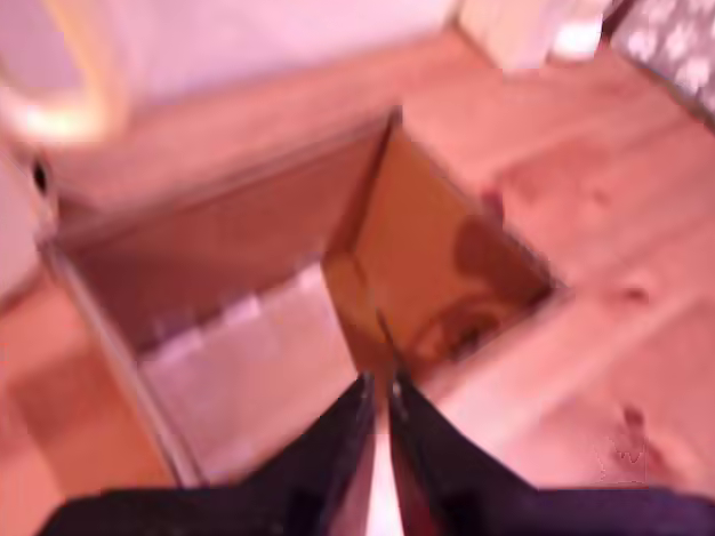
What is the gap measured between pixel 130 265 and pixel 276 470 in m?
0.159

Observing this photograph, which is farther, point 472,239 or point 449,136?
point 449,136

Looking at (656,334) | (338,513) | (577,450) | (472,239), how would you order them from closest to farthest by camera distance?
(338,513)
(472,239)
(577,450)
(656,334)

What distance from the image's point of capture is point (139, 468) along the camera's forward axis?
289 millimetres

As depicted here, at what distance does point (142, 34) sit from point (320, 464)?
1.295 feet

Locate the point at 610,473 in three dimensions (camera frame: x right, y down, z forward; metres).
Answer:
(0.166, 0.135, 0.337)

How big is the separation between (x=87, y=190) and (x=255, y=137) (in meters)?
0.134

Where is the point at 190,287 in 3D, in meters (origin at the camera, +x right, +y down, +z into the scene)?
(-0.084, 0.010, 0.261)

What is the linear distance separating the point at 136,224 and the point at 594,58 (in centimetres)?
56.9

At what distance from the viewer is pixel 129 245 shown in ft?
0.668

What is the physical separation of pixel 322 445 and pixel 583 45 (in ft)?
1.925

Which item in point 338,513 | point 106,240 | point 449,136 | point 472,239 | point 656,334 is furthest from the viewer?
point 449,136

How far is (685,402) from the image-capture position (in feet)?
1.232

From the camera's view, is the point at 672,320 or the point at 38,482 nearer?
the point at 38,482

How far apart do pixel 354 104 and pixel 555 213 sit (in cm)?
20.5

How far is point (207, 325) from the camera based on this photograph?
1.009 ft

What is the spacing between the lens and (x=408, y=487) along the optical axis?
0.312 feet

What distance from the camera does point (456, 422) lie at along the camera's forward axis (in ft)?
1.102

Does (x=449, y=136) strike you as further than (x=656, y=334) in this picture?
Yes

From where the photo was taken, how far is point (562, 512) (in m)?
0.054

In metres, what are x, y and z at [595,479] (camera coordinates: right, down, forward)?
(0.154, 0.137, 0.333)

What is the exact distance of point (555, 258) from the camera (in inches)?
16.68

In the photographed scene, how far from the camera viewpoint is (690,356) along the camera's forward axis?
398 mm
